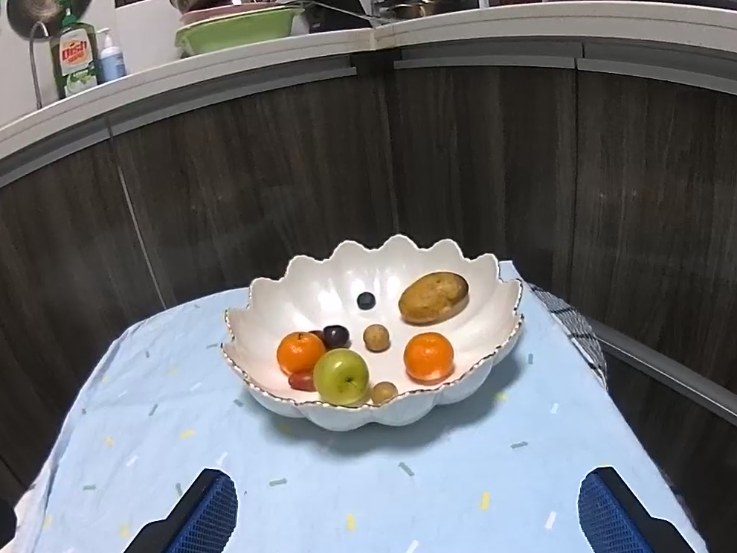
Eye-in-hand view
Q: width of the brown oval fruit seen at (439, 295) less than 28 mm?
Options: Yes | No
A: No
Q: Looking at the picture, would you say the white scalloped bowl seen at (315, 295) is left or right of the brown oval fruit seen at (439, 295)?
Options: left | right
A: left
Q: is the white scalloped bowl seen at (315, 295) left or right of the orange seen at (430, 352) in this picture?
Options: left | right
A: left
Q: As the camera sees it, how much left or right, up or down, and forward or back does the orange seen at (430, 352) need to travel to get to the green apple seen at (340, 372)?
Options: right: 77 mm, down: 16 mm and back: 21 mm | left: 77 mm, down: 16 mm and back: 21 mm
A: left: 77 mm, down: 16 mm and back: 21 mm
